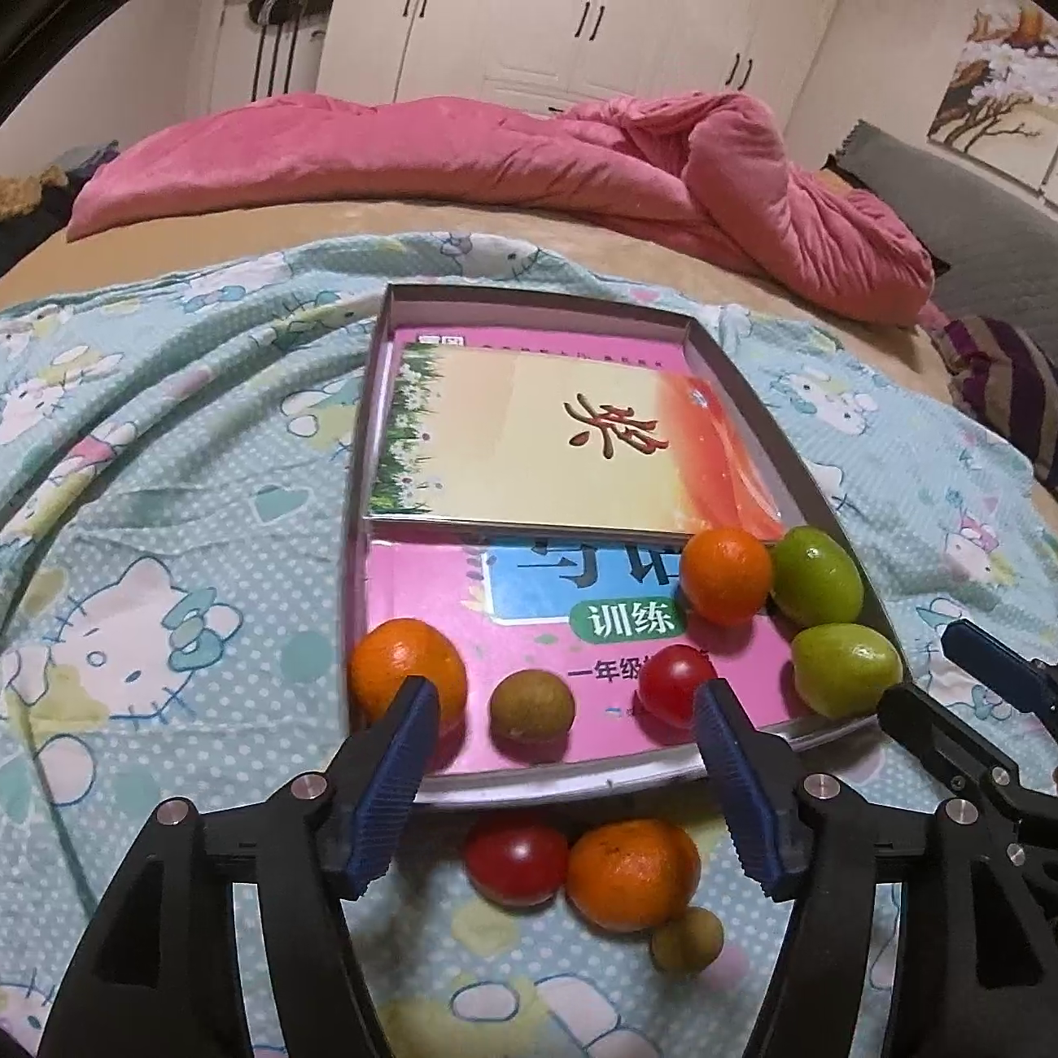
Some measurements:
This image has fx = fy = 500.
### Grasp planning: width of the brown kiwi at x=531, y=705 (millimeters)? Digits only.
27

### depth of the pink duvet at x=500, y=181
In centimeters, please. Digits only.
51.4

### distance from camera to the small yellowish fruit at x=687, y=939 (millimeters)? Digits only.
118

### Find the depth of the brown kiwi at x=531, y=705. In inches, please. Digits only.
5.9

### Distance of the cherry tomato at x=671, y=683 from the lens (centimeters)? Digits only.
16.6

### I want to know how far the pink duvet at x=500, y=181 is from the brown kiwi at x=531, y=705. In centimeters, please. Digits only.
65.2

